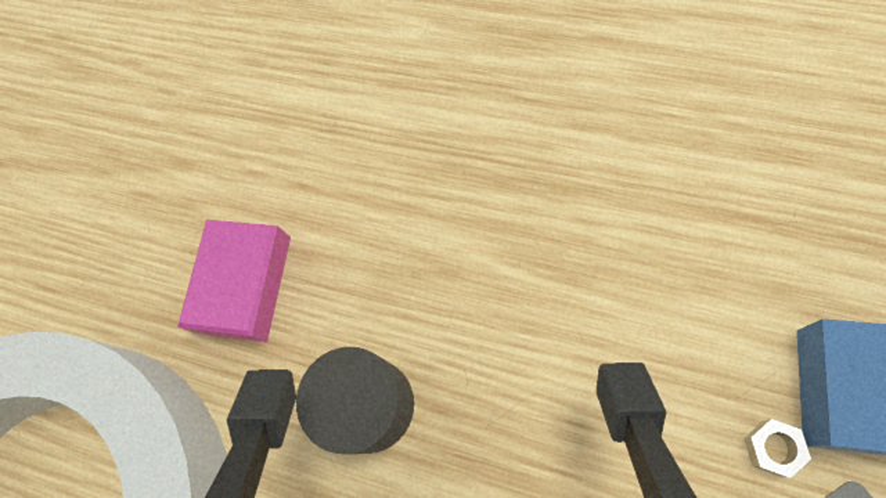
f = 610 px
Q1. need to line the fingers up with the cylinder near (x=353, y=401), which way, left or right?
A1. Left.

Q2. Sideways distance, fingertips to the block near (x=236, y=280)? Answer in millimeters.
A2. 65 millimeters left.

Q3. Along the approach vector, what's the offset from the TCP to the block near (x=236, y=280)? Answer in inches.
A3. 2.2 inches.

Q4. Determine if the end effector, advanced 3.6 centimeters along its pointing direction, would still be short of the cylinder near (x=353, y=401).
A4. No.

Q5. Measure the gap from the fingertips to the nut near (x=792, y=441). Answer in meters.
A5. 0.098 meters.

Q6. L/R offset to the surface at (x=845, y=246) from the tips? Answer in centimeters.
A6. 12.0 centimeters right.

